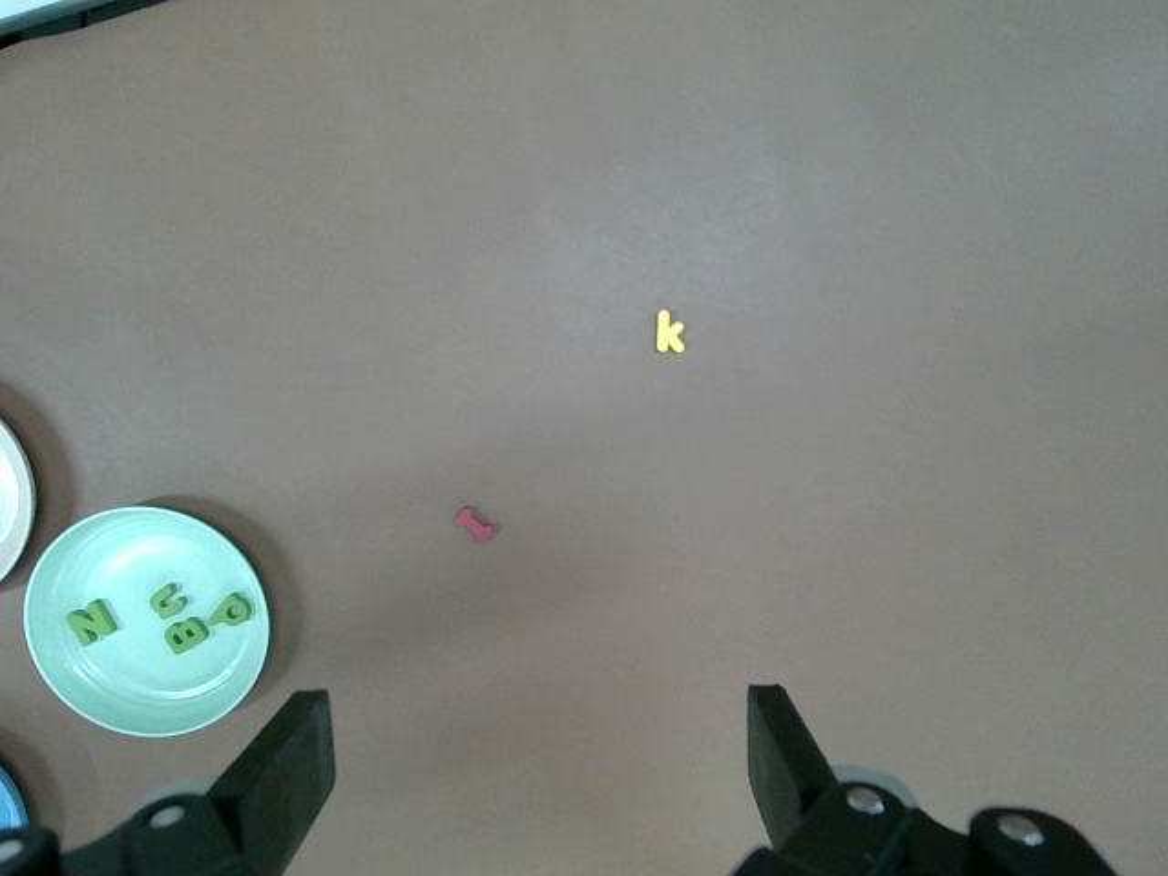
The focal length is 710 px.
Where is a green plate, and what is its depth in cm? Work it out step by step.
Location: (148, 628)
Edge pixels: (147, 508), (147, 736)
Size in pixels = 736 - 508 = 228 px
True size ≈ 19.8 cm
Depth = focal length · true size / size in pixels = 710 · 19.8 / 228 = 61.7 cm
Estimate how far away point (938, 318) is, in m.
0.59
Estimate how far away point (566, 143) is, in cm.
56.2
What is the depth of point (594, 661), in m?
0.62
